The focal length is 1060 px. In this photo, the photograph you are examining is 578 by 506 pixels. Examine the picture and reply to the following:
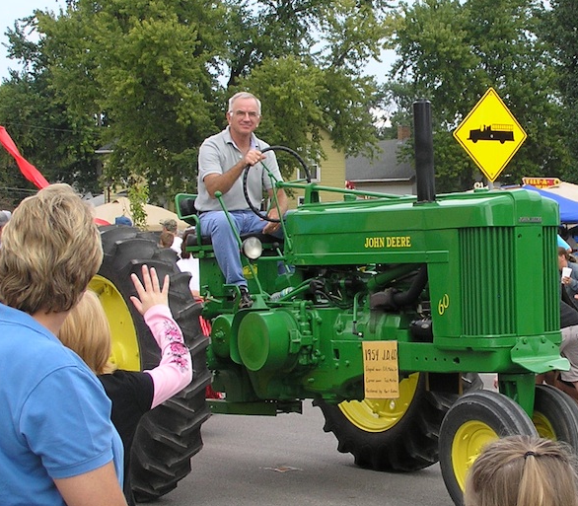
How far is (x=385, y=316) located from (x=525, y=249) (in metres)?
1.01

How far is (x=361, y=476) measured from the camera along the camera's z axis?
23.5 ft

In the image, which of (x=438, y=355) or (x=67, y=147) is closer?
(x=438, y=355)

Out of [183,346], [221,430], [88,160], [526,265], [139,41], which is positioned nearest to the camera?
[183,346]

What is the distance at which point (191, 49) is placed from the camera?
3766 cm

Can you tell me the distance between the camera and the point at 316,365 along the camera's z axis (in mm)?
6585

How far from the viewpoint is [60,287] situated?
2.35 meters

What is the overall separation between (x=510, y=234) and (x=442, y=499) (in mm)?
1822

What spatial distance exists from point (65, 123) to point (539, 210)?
5225 centimetres

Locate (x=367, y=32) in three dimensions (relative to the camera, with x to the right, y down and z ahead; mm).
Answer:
(2796, -7875, 38026)

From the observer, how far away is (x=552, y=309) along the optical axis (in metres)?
5.85

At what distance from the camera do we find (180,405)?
20.8ft

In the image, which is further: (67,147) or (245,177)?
(67,147)

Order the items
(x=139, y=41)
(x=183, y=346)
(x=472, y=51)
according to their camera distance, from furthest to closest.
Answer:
1. (x=472, y=51)
2. (x=139, y=41)
3. (x=183, y=346)

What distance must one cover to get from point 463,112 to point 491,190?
45.4m

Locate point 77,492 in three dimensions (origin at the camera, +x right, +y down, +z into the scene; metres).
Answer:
(-0.45, 0.50, 2.24)

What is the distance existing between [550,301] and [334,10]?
34042 millimetres

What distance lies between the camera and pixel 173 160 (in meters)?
38.4

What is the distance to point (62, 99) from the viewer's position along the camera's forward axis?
44.1 metres

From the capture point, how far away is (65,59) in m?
40.6

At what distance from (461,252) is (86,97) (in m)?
37.4

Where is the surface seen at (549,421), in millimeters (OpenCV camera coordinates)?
(1409, 911, 5731)

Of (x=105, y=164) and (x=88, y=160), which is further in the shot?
(x=88, y=160)
